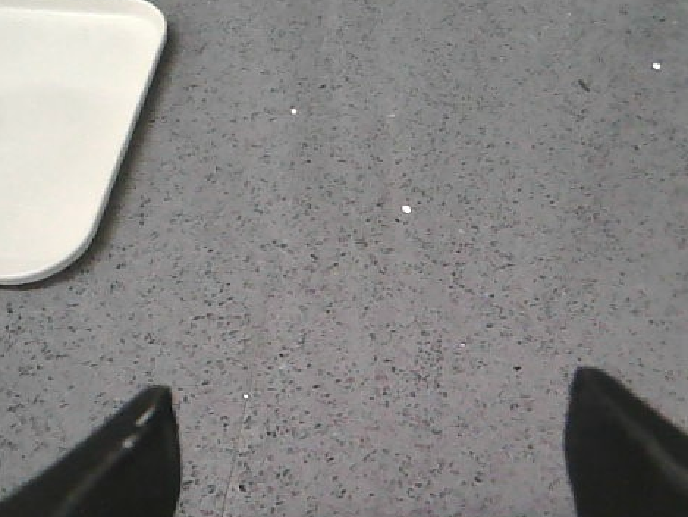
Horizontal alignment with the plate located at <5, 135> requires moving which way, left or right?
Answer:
Left for the plate located at <5, 135>.
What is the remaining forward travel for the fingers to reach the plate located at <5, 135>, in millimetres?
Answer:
303 mm from the fingertips.
